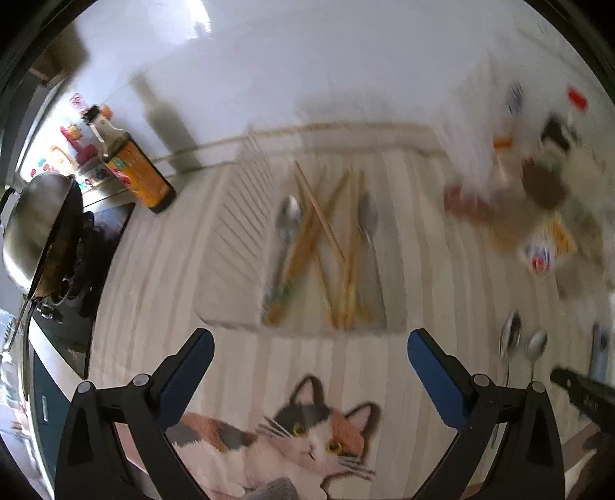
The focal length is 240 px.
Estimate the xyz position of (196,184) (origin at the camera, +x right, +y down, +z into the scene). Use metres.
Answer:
(-0.207, -0.141, 0.383)

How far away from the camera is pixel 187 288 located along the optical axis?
293 millimetres

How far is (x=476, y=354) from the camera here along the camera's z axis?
19.7 cm

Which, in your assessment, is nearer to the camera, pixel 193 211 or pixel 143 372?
pixel 143 372

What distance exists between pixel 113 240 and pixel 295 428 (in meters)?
0.494

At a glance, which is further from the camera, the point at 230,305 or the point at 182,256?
the point at 182,256

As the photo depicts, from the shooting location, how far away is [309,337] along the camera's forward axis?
242 mm

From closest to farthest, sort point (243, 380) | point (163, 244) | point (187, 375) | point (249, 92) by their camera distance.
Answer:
point (187, 375) → point (243, 380) → point (249, 92) → point (163, 244)

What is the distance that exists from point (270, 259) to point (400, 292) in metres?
0.158

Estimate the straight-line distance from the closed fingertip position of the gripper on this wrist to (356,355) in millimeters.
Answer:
123

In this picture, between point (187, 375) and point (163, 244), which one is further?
point (163, 244)

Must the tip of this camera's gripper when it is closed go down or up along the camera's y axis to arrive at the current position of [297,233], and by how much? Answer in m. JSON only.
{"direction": "up", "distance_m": 0.070}

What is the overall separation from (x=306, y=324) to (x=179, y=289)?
18.8 cm

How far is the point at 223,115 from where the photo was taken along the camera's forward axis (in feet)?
1.008

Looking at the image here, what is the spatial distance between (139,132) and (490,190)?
0.581 metres

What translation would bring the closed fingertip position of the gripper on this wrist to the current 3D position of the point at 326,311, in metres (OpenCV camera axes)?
(0.018, 0.020, 0.120)

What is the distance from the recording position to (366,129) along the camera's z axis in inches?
12.27

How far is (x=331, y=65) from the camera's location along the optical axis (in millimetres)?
225

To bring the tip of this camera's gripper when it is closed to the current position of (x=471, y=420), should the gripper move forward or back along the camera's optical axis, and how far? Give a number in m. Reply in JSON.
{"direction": "back", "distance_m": 0.084}

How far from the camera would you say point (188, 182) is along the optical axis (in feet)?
1.286

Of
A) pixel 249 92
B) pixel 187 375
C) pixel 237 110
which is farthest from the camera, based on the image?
pixel 237 110

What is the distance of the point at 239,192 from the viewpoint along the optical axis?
33.2 cm

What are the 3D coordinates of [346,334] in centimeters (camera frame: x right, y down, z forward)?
(3.9, 7.6, 23.7)

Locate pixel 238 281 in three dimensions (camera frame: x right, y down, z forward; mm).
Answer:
(-89, 25, 285)

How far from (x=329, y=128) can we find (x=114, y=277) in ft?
1.522

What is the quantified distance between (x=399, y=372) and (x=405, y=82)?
35.5cm

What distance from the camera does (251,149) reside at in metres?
0.358
